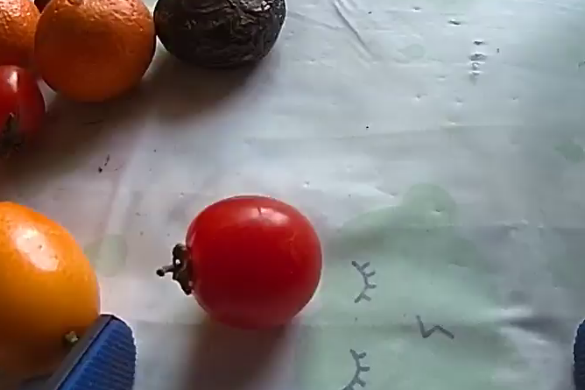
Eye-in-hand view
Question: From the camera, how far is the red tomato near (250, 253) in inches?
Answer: Around 4.0 in.

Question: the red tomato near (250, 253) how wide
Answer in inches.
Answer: Around 1.1 in.

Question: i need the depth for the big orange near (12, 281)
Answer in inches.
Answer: Around 3.5 in.

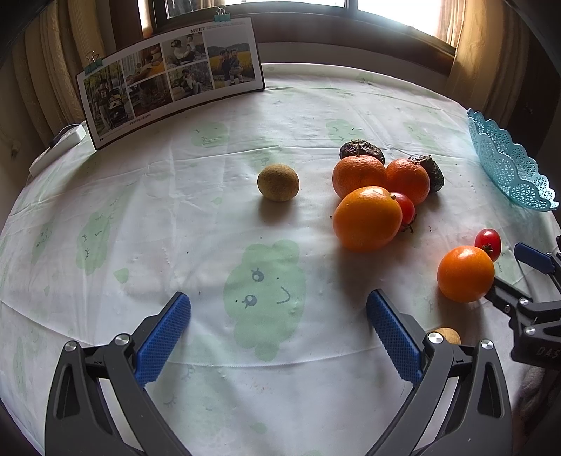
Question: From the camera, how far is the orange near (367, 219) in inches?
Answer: Around 4.2 in.

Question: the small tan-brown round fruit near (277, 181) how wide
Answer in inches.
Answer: Around 1.1 in.

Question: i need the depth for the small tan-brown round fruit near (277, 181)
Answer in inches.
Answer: Around 5.5 in.

